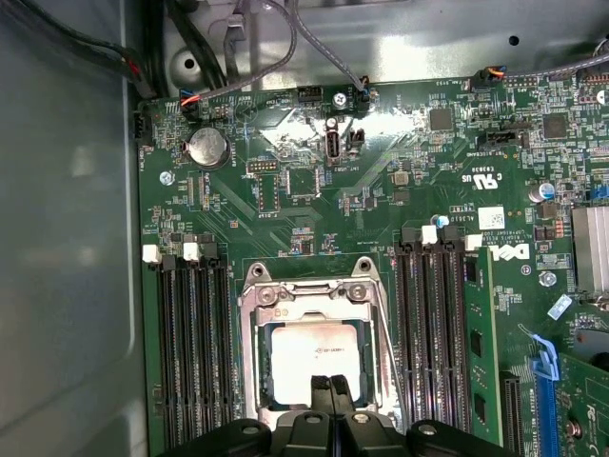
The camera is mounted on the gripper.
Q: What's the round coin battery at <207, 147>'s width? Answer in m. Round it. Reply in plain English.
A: Edge to edge, the round coin battery at <207, 147> spans 0.02 m.
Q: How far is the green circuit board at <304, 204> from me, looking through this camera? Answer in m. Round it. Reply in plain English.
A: From where the picture was taken, the green circuit board at <304, 204> is about 0.20 m away.
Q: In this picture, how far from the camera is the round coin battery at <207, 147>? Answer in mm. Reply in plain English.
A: The round coin battery at <207, 147> is at a depth of 195 mm.
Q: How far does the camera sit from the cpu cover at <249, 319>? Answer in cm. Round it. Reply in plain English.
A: From where the picture was taken, the cpu cover at <249, 319> is about 19 cm away.
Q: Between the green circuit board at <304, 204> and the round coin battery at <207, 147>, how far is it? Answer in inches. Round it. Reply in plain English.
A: The round coin battery at <207, 147> and the green circuit board at <304, 204> are 2 in apart.
